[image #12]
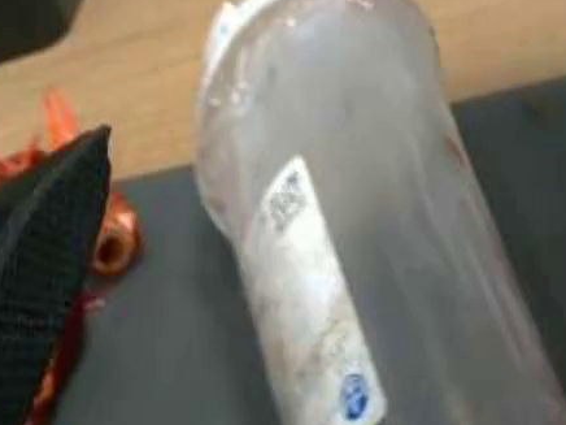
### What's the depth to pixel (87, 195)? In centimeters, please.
11.5 centimetres

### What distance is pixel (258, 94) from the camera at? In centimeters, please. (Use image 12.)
18.8 centimetres

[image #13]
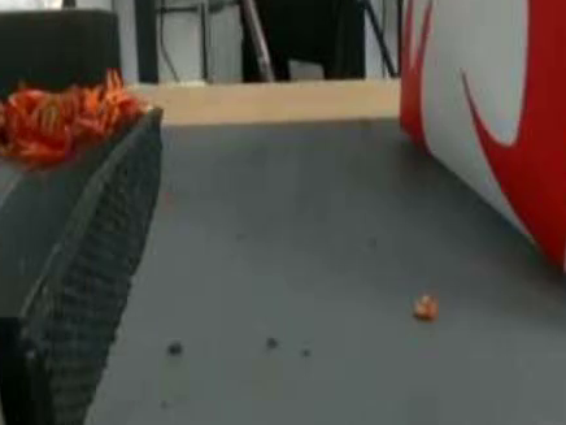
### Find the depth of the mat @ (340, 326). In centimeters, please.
22.0 centimetres

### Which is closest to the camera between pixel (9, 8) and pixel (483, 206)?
pixel (483, 206)

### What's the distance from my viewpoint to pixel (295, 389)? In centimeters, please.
18.8 centimetres

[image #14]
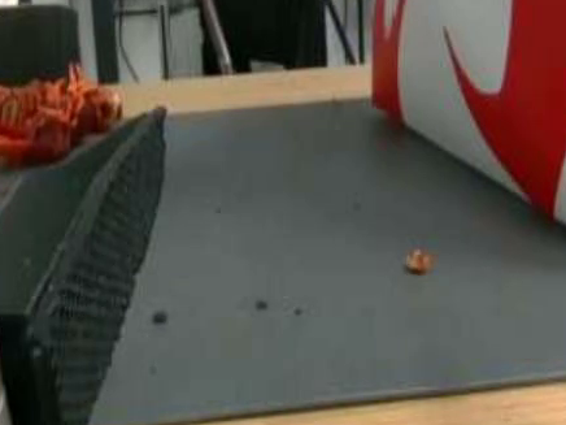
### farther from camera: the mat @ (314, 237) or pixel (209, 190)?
pixel (209, 190)

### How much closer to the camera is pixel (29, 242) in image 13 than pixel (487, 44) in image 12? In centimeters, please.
21.8 centimetres

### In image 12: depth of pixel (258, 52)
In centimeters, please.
19.4 centimetres

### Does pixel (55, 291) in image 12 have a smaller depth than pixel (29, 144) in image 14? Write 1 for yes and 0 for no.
1

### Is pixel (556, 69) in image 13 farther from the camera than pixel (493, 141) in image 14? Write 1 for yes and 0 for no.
0

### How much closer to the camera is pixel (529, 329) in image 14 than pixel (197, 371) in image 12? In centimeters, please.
6.4 centimetres

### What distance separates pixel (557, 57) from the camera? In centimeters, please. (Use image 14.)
22.8 centimetres

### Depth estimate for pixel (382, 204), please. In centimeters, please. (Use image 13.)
33.5 centimetres

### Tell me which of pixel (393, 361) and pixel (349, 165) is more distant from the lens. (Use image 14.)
pixel (349, 165)

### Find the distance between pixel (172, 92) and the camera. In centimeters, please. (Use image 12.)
36.6 centimetres

